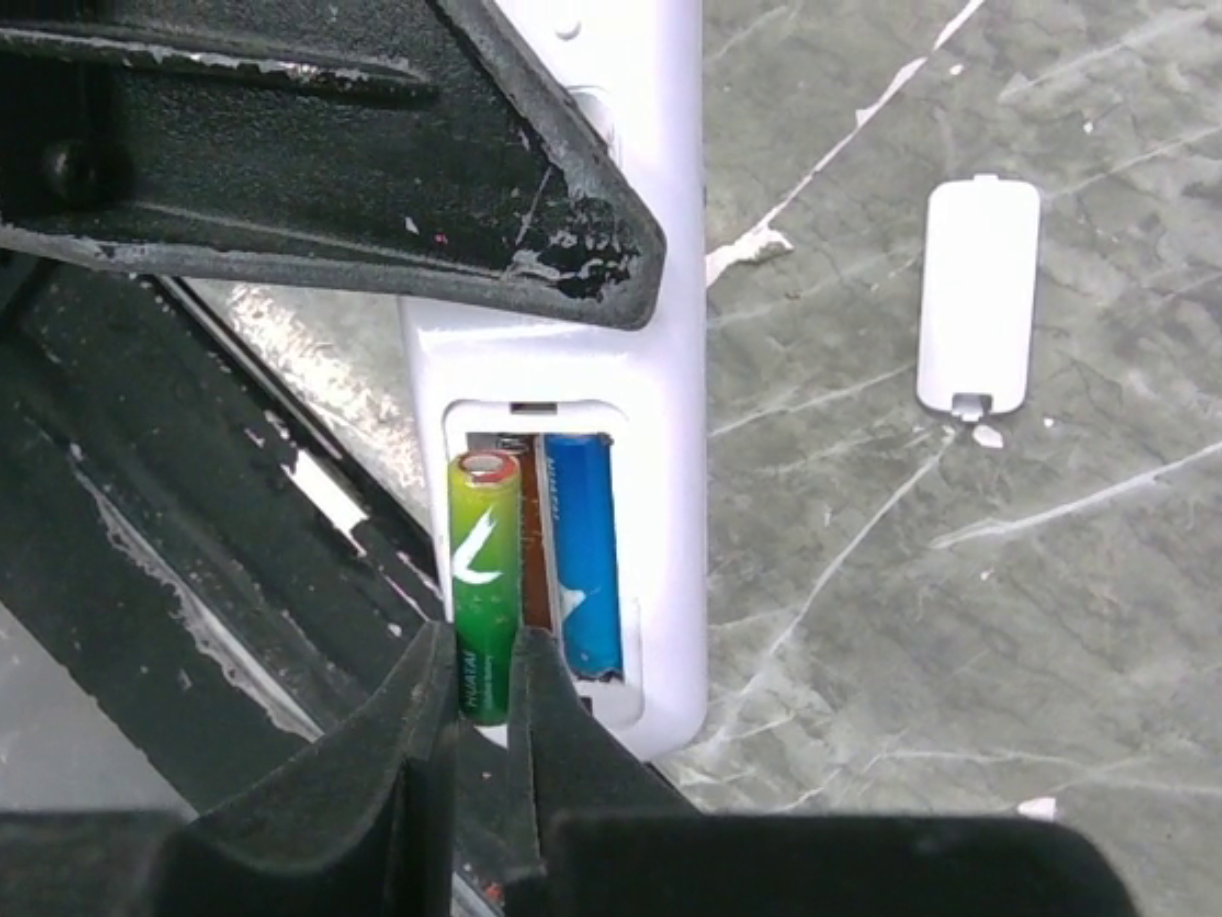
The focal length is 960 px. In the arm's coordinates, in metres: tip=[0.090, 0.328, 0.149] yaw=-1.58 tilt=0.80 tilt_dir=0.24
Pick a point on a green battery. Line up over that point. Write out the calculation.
Green battery: pixel (483, 472)
Going straight down, the gripper lands at: (621, 539)
Gap right in the image ≈ 0.005 m (measured parallel to the ground, though from here the point appears left of the landing spot)
Gap up in the image ≈ 0.027 m
Image right, in the arm's axes = (cos(yaw), sin(yaw)) = (cos(-1.58), sin(-1.58)) = (-0.009, -1.000)
Image up, in the arm's axes = (-sin(yaw), cos(yaw)) = (1.000, -0.009)
Move = gap right × image right + gap up × image up = 0.005 × (-0.009, -1.000) + 0.027 × (1.000, -0.009) = (0.027, -0.005) m
Goal = tip + move = (0.090, 0.328) + (0.027, -0.005) = (0.117, 0.323) m
Length of the move = √(0.027² + (-0.005)²) = 0.027 m
Already lined up (within 0.02 m)? 0.027 ≥ 0.02, so no
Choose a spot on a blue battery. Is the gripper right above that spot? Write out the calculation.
Blue battery: pixel (573, 450)
Going straight down, the gripper lands at: (621, 539)
Gap right in the image ≈ 0.015 m (measured parallel to the ground, though from here the point appears left of the landing spot)
Gap up in the image ≈ 0.030 m
Image right, in the arm's axes = (cos(yaw), sin(yaw)) = (cos(-1.58), sin(-1.58)) = (-0.009, -1.000)
Image up, in the arm's axes = (-sin(yaw), cos(yaw)) = (1.000, -0.009)
Move = gap right × image right + gap up × image up = 0.015 × (-0.009, -1.000) + 0.030 × (1.000, -0.009) = (0.030, -0.015) m
Goal = tip + move = (0.090, 0.328) + (0.030, -0.015) = (0.120, 0.313) m
Length of the move = √(0.030² + (-0.015)²) = 0.034 m
Lined up (within 0.02 m)? 0.034 ≥ 0.02, so no
